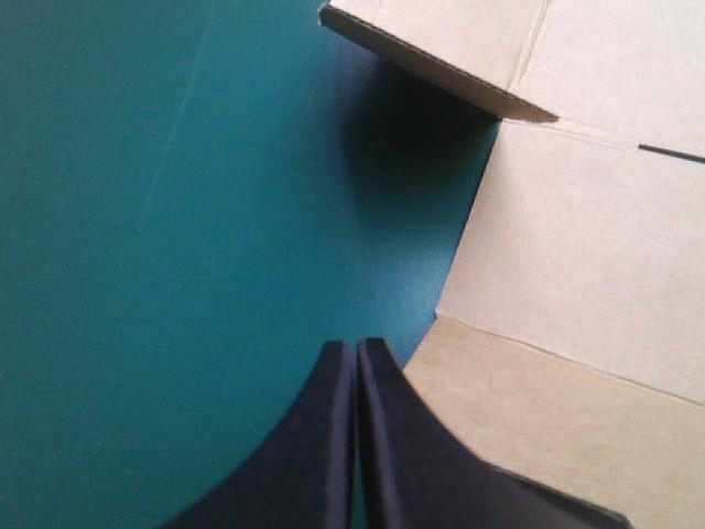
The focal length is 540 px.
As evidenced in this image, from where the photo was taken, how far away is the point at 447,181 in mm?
241

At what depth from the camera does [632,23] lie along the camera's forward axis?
0.254 m

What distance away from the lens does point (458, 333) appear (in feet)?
0.712

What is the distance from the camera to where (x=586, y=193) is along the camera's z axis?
0.747ft

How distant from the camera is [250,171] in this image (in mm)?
259

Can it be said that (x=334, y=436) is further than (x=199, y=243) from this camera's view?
No

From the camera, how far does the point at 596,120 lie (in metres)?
0.239

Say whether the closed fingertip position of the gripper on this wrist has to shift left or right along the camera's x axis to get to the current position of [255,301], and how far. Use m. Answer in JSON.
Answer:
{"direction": "left", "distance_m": 0.042}

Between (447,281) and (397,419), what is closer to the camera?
(397,419)

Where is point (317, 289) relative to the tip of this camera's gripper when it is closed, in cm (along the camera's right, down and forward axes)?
(-1.5, -0.9, 11.2)

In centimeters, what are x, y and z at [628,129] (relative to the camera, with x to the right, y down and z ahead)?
(12.0, -4.6, 23.5)

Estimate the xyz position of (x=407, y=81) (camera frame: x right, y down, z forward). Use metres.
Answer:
(0.028, -0.075, 0.261)

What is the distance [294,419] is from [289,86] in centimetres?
21.5

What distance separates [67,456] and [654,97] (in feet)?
0.954

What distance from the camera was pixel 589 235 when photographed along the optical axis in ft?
0.726

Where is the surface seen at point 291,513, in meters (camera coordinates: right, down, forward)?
(-0.006, 0.030, 0.060)

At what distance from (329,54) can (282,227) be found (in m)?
0.094

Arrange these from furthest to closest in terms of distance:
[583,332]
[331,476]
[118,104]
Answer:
1. [118,104]
2. [583,332]
3. [331,476]

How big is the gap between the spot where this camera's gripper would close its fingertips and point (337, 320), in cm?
10.6

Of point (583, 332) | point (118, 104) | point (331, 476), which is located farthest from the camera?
point (118, 104)

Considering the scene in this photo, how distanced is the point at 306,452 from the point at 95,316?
0.666 feet

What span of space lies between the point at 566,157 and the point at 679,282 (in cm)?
6.6

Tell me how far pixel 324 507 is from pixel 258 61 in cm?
25.5

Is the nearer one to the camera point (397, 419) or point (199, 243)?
point (397, 419)

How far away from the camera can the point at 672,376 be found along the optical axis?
0.198 metres

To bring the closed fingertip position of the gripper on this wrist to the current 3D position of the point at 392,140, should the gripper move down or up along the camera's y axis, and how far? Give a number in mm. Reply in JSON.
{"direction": "up", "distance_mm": 76}

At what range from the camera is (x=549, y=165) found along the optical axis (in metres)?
0.235
